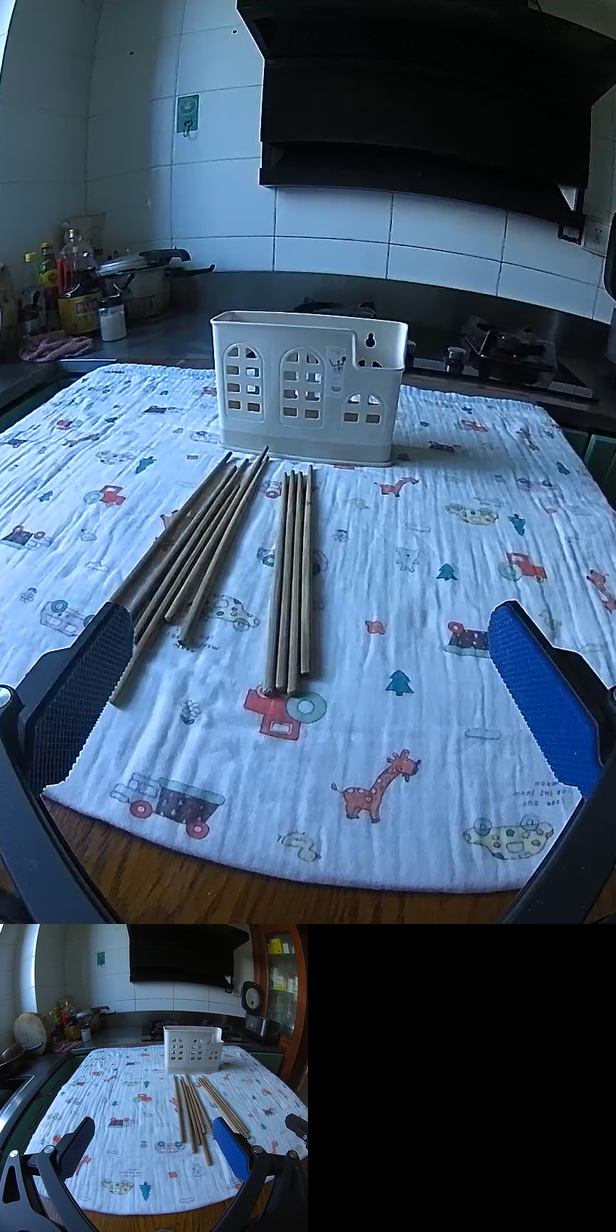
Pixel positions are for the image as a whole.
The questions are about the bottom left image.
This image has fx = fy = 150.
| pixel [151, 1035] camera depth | 89.9 cm. |
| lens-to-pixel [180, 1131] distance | 27.0 cm. |
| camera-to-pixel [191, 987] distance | 106.3 cm. |
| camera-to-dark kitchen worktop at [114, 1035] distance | 94.6 cm. |
